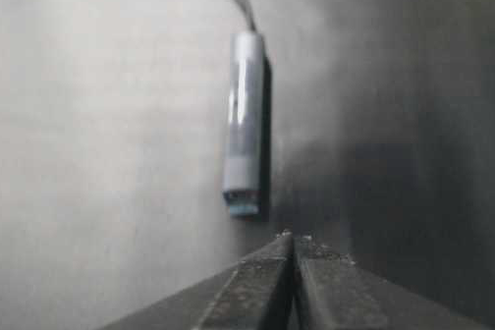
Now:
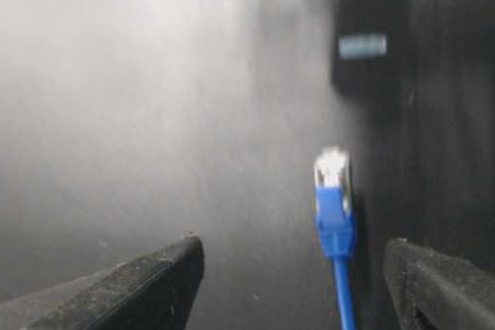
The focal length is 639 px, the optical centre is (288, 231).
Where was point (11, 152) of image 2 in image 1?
[11, 274]
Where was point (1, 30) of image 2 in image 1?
[9, 193]
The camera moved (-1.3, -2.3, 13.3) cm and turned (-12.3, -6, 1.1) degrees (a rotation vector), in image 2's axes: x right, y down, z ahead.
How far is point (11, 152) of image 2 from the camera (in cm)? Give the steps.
Match in image 1: (11, 274)
Lens distortion: small
Corrected for the turn = (11, 274) rotated by (12.3, 6, -1.1) degrees = (85, 142)
Disparity in x = 85 - 11 = 74 px
Pixels from centre = 85 - 288 = -203 px
Depth = (focal length · move right - pixels from centre · move ahead) / disparity = (639 · (-1.3) - (-203) · 13.3) / 74 = (-830.7 - (-2699.9)) / 74 = 1869.2 / 74 = 25.3 cm
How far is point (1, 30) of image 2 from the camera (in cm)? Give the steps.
Match in image 1: (9, 193)
Lens distortion: small
Corrected for the turn = (9, 193) rotated by (12.3, 6, -1.1) degrees = (75, 60)
Disparity in x = 75 - 1 = 74 px
Pixels from centre = 75 - 288 = -213 px
Depth = (focal length · move right - pixels from centre · move ahead) / disparity = (639 · (-1.3) - (-213) · 13.3) / 74 = (-830.7 - (-2832.9)) / 74 = 2002.2 / 74 = 27.1 cm
